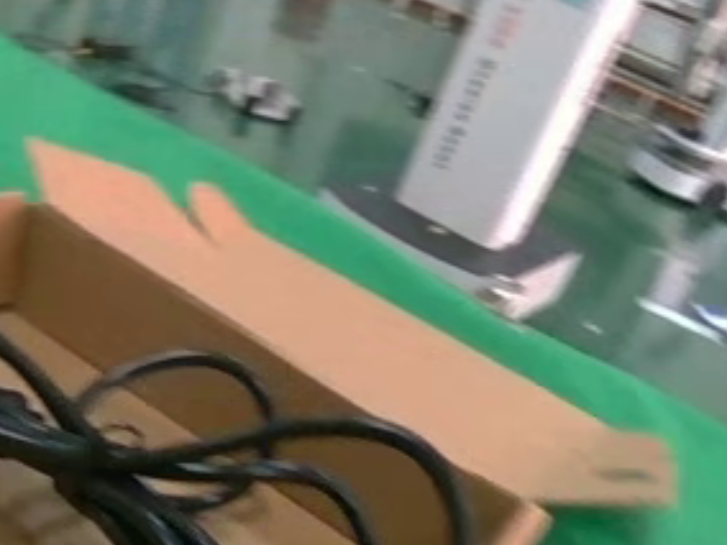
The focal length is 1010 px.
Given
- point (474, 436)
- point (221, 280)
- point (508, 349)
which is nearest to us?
point (474, 436)

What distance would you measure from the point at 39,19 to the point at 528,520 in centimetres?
427.5

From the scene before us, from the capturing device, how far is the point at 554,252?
2756 millimetres

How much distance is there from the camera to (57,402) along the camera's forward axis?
12.27 inches

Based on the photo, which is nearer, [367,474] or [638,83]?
[367,474]

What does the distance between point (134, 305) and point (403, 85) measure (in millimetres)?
5221

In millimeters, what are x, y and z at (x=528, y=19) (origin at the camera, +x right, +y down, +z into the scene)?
(361, -569, 2391)

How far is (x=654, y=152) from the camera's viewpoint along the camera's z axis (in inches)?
207.50

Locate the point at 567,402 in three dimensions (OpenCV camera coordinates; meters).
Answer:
(0.107, 0.071, 0.563)

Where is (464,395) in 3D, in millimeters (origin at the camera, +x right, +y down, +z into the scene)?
(46, 58, 480)

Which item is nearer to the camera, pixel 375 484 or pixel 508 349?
pixel 375 484

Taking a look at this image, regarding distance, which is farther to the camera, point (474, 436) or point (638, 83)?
point (638, 83)

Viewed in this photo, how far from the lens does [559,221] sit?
13.835 feet

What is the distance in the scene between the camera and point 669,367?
3.17 metres

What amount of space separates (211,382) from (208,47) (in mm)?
4600

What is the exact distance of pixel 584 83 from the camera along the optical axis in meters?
2.45

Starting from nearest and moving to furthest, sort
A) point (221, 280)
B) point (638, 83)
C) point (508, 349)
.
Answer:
point (221, 280), point (508, 349), point (638, 83)

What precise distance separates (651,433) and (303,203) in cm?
26.7

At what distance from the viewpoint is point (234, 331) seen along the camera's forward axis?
15.32 inches

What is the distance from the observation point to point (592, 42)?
2.37m

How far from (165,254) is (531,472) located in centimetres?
18.5

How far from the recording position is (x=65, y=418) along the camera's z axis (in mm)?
307

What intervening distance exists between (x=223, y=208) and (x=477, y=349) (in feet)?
0.57
